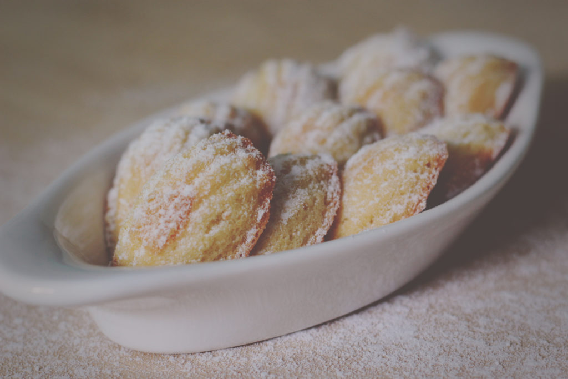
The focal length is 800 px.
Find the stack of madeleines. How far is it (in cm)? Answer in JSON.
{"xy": [309, 154], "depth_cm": 33.1}
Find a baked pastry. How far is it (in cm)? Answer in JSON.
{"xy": [200, 206], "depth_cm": 29.1}
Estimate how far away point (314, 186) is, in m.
0.314
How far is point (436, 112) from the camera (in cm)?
40.4
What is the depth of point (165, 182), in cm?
29.3
